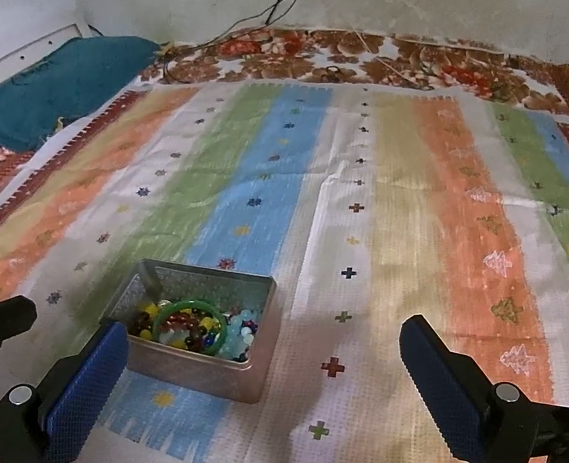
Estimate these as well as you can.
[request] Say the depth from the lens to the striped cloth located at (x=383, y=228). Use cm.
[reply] about 42.0 cm
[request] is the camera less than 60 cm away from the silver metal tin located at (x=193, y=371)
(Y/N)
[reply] Y
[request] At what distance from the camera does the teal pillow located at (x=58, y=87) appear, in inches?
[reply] about 29.0 in
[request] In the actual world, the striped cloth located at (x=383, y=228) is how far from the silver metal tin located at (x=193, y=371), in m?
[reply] about 0.282 m
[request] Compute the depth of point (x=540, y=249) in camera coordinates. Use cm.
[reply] about 37.2 cm
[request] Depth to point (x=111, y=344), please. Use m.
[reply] about 0.094 m
